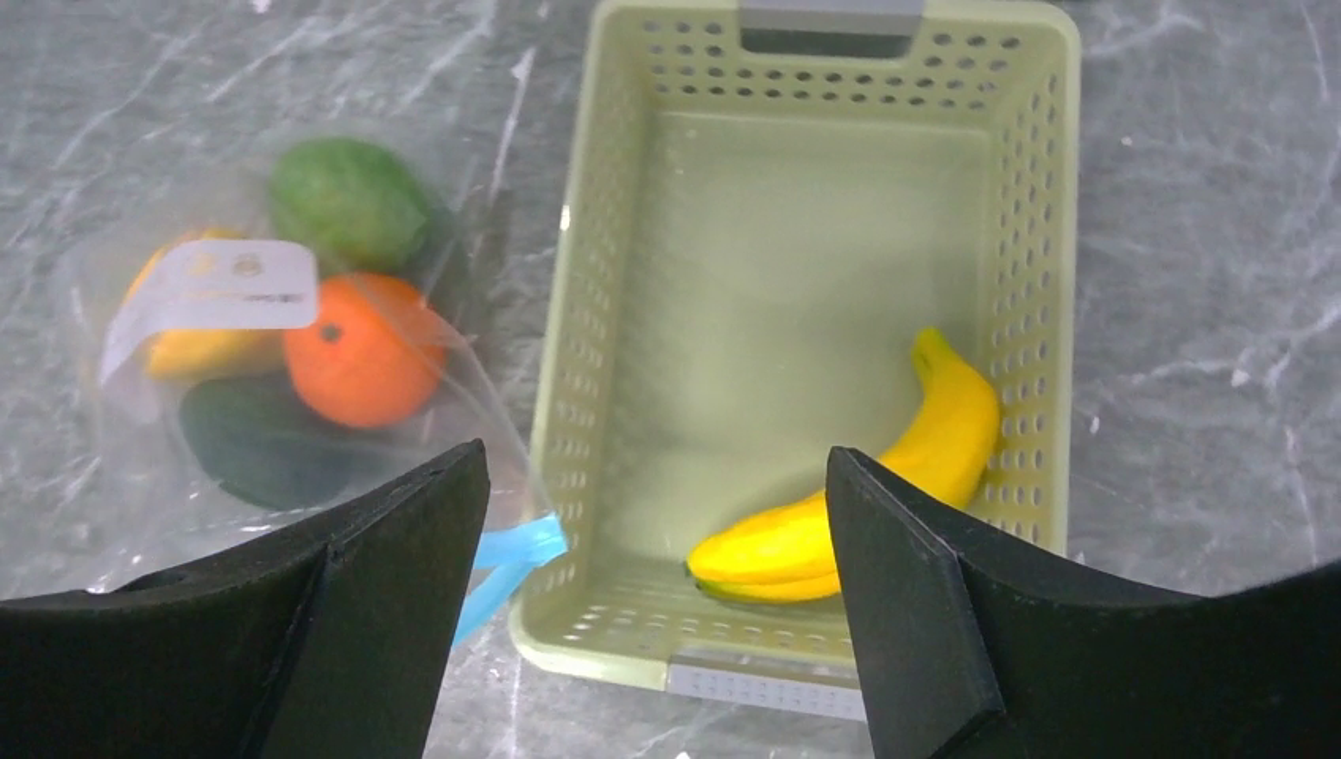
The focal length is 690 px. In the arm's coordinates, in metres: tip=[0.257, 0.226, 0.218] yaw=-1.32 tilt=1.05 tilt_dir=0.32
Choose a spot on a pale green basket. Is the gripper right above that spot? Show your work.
Pale green basket: at (577, 364)
Going straight down, the gripper lands at: (723, 483)
Gap right in the image ~ -0.062 m
Gap up in the image ~ 0.053 m
Image right, in the arm's axes = (cos(yaw), sin(yaw)) = (cos(-1.32), sin(-1.32)) = (0.248, -0.969)
Image up, in the arm's axes = (-sin(yaw), cos(yaw)) = (0.969, 0.248)
Move = gap right * image right + gap up * image up = -0.062 * (0.248, -0.969) + 0.053 * (0.969, 0.248) = (0.036, 0.073) m
New position = tip + move = (0.257, 0.226) + (0.036, 0.073) = (0.293, 0.299) m
Distance to move = sqrt(0.036**2 + 0.073**2) = 0.081 m
Lined up (within 0.02 m)? 0.081 >= 0.02, so no
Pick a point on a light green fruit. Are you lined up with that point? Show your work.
Light green fruit: at (347, 196)
Going straight down, the gripper lands at: (723, 483)
Gap right in the image ~ -0.172 m
Gap up in the image ~ 0.134 m
Image right, in the arm's axes = (cos(yaw), sin(yaw)) = (cos(-1.32), sin(-1.32)) = (0.248, -0.969)
Image up, in the arm's axes = (-sin(yaw), cos(yaw)) = (0.969, 0.248)
Move = gap right * image right + gap up * image up = -0.172 * (0.248, -0.969) + 0.134 * (0.969, 0.248) = (0.087, 0.200) m
New position = tip + move = (0.257, 0.226) + (0.087, 0.200) = (0.344, 0.426) m
Distance to move = sqrt(0.087**2 + 0.200**2) = 0.218 m
Lined up (within 0.02 m)? 0.218 >= 0.02, so no
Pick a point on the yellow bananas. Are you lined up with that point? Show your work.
Yellow bananas: at (935, 449)
Going straight down, the gripper lands at: (723, 483)
Gap right in the image ~ 0.091 m
Gap up in the image ~ 0.012 m
Image right, in the arm's axes = (cos(yaw), sin(yaw)) = (cos(-1.32), sin(-1.32)) = (0.248, -0.969)
Image up, in the arm's axes = (-sin(yaw), cos(yaw)) = (0.969, 0.248)
Move = gap right * image right + gap up * image up = 0.091 * (0.248, -0.969) + 0.012 * (0.969, 0.248) = (0.034, -0.085) m
New position = tip + move = (0.257, 0.226) + (0.034, -0.085) = (0.291, 0.141) m
Distance to move = sqrt(0.034**2 + (-0.085)**2) = 0.092 m
Lined up (within 0.02 m)? 0.092 >= 0.02, so no
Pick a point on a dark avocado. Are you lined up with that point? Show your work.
Dark avocado: at (261, 445)
Going straight down, the gripper lands at: (723, 483)
Gap right in the image ~ -0.226 m
Gap up in the image ~ 0.020 m
Image right, in the arm's axes = (cos(yaw), sin(yaw)) = (cos(-1.32), sin(-1.32)) = (0.248, -0.969)
Image up, in the arm's axes = (-sin(yaw), cos(yaw)) = (0.969, 0.248)
Move = gap right * image right + gap up * image up = -0.226 * (0.248, -0.969) + 0.020 * (0.969, 0.248) = (-0.037, 0.224) m
New position = tip + move = (0.257, 0.226) + (-0.037, 0.224) = (0.220, 0.450) m
Distance to move = sqrt((-0.037)**2 + 0.224**2) = 0.227 m
Lined up (within 0.02 m)? 0.227 >= 0.02, so no
